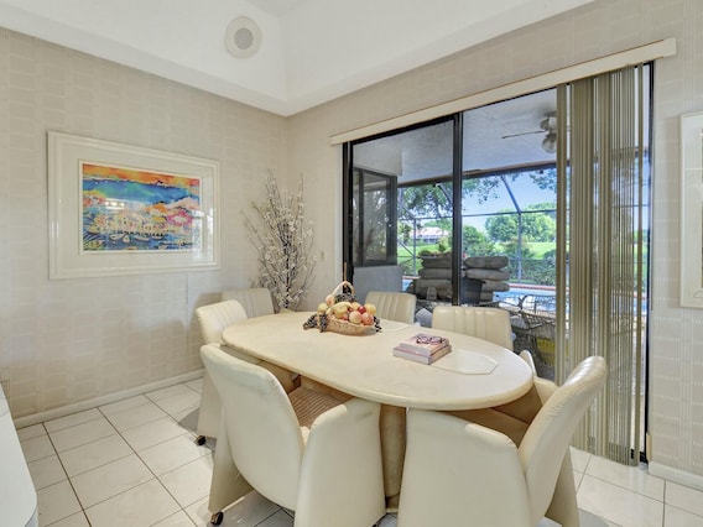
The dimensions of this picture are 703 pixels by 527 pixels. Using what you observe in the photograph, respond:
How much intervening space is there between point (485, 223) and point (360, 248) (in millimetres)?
1329

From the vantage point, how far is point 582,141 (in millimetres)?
2404

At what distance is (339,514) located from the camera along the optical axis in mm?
1373

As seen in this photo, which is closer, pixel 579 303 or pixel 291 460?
pixel 291 460

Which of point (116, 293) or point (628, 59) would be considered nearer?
point (628, 59)

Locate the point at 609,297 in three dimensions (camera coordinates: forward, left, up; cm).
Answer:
(233, -159, -21)

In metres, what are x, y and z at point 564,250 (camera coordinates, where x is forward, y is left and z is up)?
(2.49, -1.41, 0.09)

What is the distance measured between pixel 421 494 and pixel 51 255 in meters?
2.96

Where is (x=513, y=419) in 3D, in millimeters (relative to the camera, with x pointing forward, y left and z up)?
(1749, -752, -733)

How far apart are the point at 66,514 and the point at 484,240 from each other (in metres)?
3.15

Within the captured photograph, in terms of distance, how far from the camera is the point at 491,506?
1246 mm

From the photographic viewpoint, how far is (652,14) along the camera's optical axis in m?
2.16

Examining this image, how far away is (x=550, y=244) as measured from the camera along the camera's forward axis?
2.71 meters

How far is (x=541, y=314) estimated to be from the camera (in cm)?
281

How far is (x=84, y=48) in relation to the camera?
2665mm

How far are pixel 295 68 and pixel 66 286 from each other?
2743 mm

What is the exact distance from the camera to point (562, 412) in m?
1.20

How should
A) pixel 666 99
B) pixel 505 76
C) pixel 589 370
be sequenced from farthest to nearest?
pixel 505 76, pixel 666 99, pixel 589 370

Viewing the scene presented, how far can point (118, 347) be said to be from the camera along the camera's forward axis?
120 inches

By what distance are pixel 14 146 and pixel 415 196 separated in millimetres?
3102

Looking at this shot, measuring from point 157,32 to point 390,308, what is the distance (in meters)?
2.76

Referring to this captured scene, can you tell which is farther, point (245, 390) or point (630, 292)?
point (630, 292)

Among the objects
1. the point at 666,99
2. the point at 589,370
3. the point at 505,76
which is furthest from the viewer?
the point at 505,76
